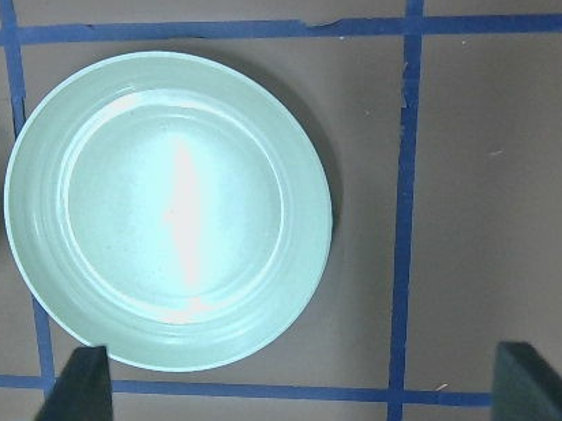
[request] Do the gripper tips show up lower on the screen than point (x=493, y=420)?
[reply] no
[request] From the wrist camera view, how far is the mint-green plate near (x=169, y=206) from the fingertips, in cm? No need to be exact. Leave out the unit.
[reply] 25
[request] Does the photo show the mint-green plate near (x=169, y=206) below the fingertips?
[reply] no
